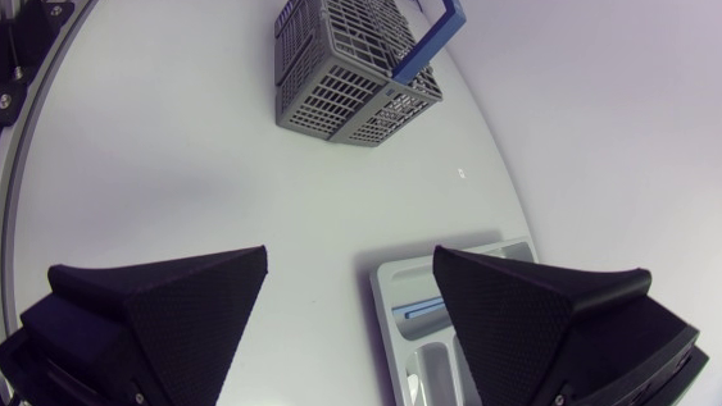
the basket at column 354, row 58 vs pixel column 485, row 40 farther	Pixel column 485, row 40
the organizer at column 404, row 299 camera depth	31.4 cm
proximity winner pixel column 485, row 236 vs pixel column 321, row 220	Pixel column 321, row 220
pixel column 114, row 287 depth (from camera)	3.9 cm
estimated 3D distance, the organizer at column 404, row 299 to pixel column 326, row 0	33.2 cm
